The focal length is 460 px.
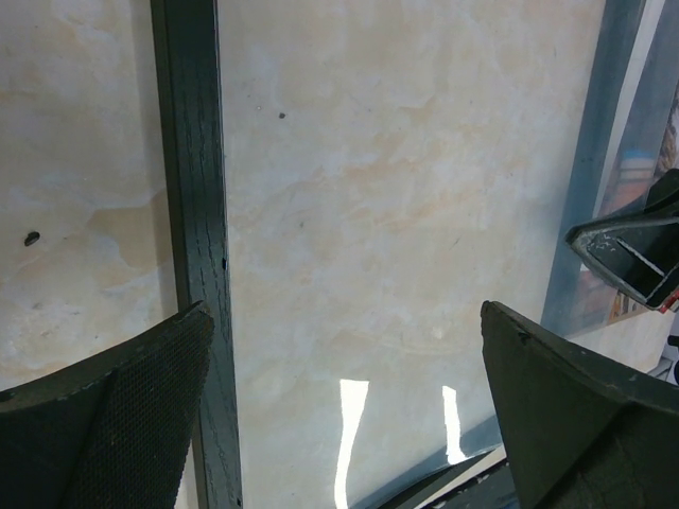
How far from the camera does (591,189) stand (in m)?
0.39

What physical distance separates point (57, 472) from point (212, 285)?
12.8 centimetres

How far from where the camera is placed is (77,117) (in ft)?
0.49

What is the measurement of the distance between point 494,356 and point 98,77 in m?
0.15

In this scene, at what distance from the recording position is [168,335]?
113 millimetres

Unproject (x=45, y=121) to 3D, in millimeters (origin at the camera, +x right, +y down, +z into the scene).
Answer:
(-93, -42, 145)

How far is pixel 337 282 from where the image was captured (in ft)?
0.80

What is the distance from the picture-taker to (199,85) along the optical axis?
0.17 m

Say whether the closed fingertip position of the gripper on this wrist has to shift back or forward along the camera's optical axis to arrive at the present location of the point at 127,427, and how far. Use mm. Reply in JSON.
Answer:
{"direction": "back", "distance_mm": 57}

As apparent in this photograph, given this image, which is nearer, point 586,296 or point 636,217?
point 636,217

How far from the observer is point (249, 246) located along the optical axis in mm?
204

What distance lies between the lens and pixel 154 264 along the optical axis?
18.0 cm

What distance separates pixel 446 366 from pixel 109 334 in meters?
0.23

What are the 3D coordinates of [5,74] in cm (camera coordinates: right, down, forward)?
(-9.9, -5.3, 13.6)

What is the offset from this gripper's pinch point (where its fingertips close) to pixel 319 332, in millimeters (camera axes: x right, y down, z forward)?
(-13, 22, 97)

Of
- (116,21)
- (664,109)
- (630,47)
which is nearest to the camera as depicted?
(116,21)

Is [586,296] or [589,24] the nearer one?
[589,24]

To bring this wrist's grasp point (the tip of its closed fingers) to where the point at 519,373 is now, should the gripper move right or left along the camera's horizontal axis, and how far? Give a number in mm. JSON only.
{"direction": "right", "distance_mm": 43}

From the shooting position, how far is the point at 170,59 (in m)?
0.16

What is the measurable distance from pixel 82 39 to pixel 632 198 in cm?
48.4

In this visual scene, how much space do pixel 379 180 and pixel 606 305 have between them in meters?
0.38

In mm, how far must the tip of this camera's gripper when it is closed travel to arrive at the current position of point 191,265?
74

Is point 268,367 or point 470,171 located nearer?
point 268,367

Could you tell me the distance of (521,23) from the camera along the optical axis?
0.888 ft

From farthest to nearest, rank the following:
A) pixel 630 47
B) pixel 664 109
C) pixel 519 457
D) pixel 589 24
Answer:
pixel 664 109 > pixel 630 47 > pixel 589 24 > pixel 519 457

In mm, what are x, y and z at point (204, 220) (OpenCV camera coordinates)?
(-54, -14, 185)

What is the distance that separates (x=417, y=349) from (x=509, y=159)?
0.14 m
